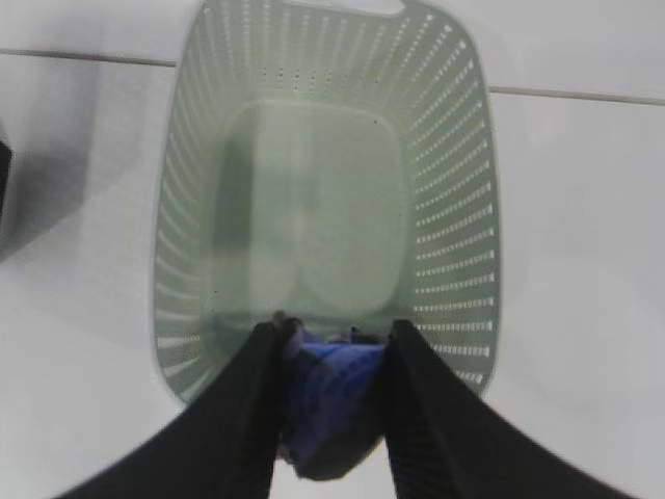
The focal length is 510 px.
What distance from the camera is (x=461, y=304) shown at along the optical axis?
260 millimetres

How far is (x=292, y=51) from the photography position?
30.0 cm

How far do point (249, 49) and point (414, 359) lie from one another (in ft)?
0.80

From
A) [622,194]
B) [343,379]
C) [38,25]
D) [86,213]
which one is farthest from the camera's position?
[622,194]

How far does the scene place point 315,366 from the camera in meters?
0.10

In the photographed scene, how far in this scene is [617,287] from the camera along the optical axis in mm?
340

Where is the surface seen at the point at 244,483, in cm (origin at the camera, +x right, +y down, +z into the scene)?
(-1.3, 3.6, 7.3)

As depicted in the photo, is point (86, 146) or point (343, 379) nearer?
point (343, 379)

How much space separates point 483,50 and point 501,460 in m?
0.35

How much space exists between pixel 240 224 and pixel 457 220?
127 mm

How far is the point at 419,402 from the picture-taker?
83mm

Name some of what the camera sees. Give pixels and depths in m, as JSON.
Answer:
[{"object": "crumpled blue paper scrap", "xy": [331, 401], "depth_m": 0.099}, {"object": "sage-green perforated basket", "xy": [458, 208], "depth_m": 0.277}]

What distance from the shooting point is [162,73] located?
32.5cm

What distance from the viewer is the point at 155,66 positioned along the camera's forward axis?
32.5 cm

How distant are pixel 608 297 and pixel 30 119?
37.5cm

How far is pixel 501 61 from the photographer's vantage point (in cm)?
37.2

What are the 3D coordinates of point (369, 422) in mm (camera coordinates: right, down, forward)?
(7, 38, 102)

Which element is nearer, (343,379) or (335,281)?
(343,379)
